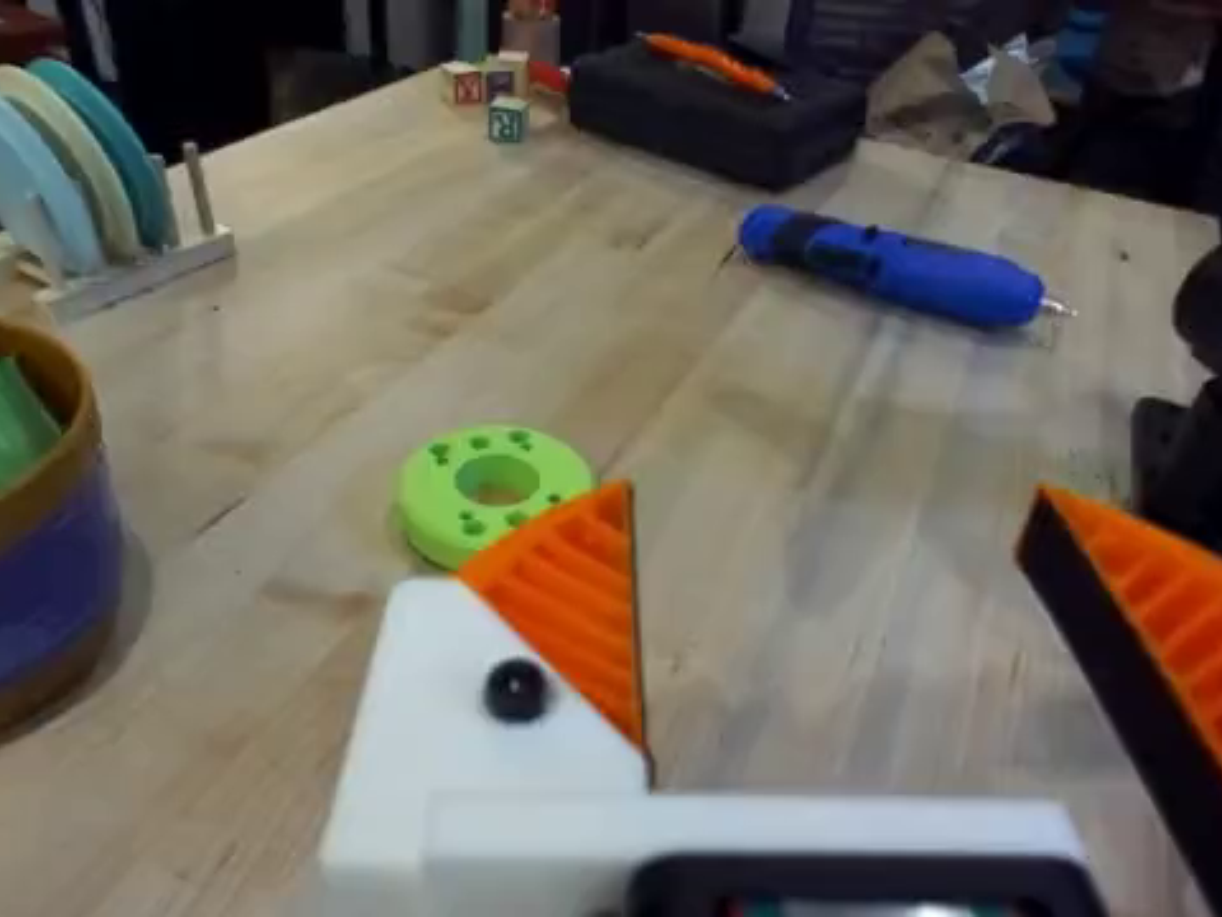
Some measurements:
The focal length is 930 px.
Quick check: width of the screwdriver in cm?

4.6

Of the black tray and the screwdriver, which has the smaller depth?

screwdriver

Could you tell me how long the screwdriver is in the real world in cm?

24.2

